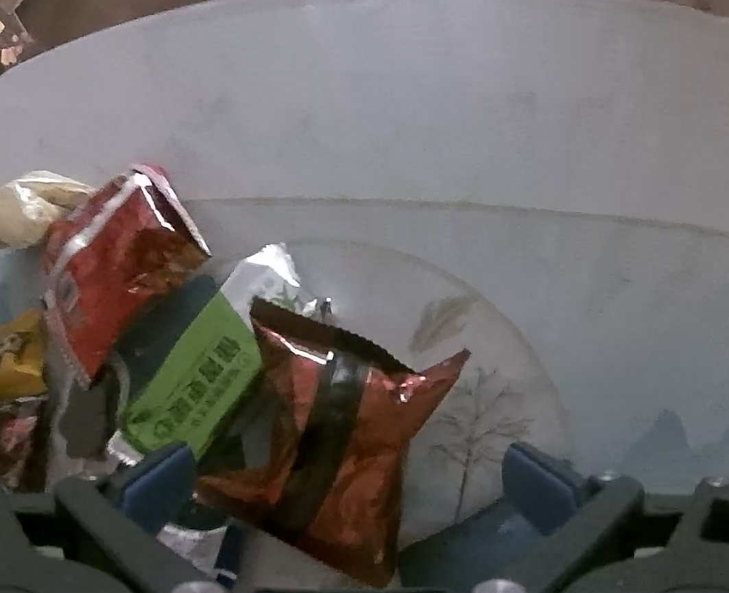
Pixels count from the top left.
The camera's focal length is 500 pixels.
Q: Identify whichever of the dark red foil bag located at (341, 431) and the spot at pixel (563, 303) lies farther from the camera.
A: spot at pixel (563, 303)
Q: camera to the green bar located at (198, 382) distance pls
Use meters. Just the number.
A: 0.214
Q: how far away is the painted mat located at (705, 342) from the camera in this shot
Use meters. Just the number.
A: 0.199
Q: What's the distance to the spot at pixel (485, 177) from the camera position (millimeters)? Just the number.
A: 246
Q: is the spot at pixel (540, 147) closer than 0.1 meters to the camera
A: nope
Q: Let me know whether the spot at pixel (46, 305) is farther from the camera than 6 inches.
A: yep
